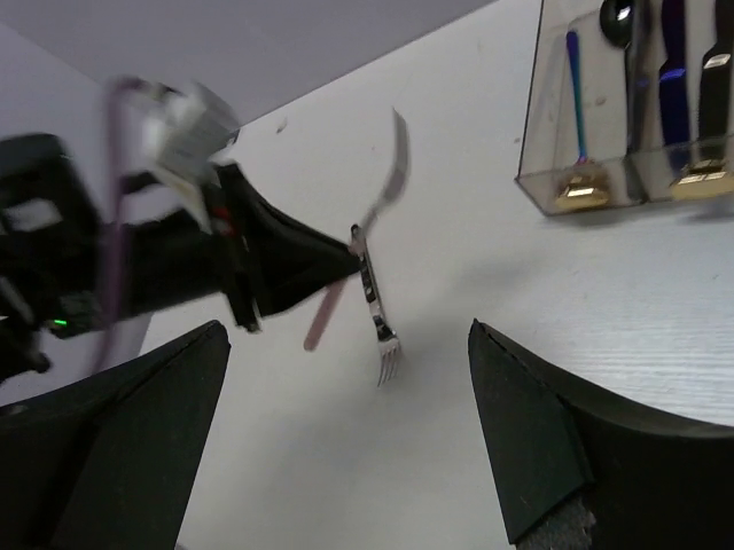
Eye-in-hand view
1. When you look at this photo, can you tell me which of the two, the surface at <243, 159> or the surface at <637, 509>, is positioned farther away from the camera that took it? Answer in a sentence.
The surface at <243, 159> is further.
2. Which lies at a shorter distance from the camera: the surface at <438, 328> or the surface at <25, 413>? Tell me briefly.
the surface at <25, 413>
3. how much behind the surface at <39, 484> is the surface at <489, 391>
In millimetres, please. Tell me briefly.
Approximately 64 millimeters.
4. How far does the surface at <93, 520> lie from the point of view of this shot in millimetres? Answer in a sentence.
I'd estimate 77 millimeters.
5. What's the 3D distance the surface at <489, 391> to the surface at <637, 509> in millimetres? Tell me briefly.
approx 67 millimeters
